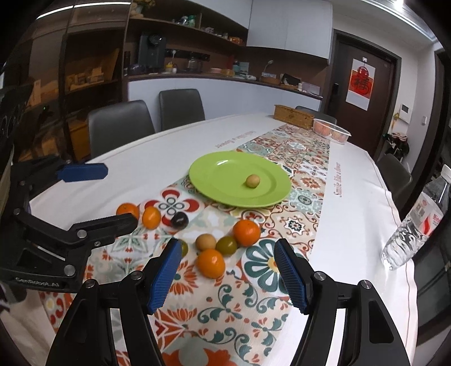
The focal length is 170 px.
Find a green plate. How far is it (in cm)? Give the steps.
Location: (218, 174)
Endpoints: (189, 172), (290, 186)
Apparent size = sqrt((290 - 189)^2 + (186 - 172)^2) = 102 px
Actual size: about 21.4 cm
Distance from the camera = focal length * actual size / apparent size = 170 * 21.4 / 102 = 35.7 cm
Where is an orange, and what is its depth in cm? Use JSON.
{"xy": [210, 262], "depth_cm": 18.9}
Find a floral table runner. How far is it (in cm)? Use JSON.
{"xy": [229, 320], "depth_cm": 15.5}
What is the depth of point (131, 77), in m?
0.746
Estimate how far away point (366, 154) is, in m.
0.832
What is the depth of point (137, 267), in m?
0.191
